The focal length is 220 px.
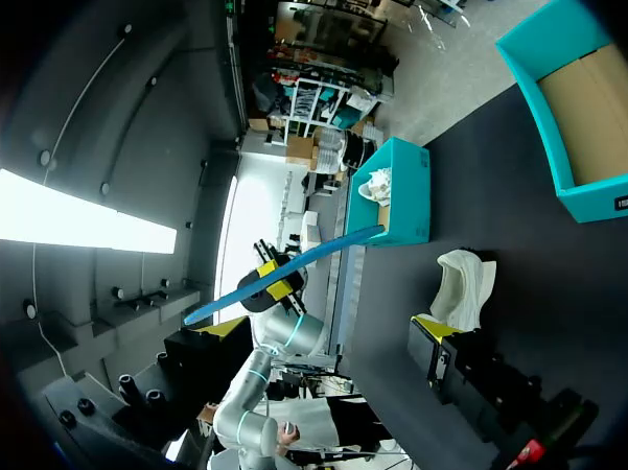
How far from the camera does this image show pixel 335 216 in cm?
173.8

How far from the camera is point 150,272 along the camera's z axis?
2.976 m

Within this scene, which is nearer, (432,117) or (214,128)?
(432,117)

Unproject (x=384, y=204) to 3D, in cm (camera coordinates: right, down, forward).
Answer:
(27.5, -12.3, 83.0)

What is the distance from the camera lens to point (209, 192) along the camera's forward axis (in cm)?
472.9

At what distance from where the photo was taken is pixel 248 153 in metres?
4.877

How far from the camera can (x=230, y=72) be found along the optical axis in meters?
2.969

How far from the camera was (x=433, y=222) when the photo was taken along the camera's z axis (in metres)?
0.553

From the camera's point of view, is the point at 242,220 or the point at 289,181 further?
the point at 242,220

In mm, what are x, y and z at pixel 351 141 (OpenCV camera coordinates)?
(291, -753, 1634)

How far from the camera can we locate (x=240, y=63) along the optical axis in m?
2.926

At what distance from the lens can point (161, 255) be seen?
3.346m

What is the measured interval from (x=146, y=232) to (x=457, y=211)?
2.268 metres

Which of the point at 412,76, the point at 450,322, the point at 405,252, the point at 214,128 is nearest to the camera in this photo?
the point at 450,322

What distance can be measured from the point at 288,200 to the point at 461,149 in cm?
456.1

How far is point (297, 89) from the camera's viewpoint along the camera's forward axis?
2.893 m

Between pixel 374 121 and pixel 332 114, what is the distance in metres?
0.773

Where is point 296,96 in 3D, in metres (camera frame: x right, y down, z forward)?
(-0.334, -2.284, 3.108)

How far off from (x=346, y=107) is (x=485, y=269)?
3.799 m

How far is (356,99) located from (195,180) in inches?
147.56

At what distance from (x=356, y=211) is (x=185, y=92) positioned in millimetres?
3868

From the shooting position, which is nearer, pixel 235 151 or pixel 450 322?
pixel 450 322

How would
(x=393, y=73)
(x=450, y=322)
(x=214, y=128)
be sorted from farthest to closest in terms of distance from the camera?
1. (x=214, y=128)
2. (x=393, y=73)
3. (x=450, y=322)
